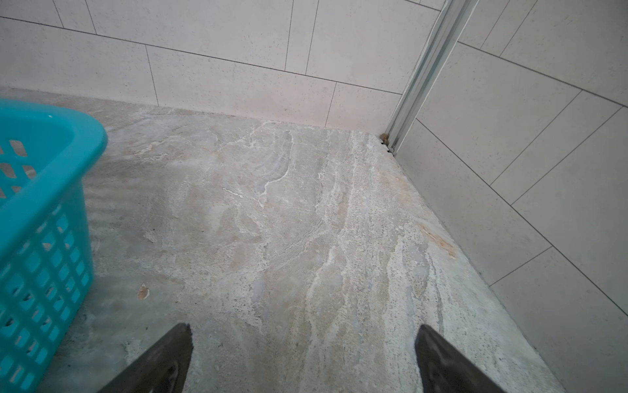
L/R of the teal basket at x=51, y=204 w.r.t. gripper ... left
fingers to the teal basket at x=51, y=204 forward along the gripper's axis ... 0.016 m
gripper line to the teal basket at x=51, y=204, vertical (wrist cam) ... up 0.051 m
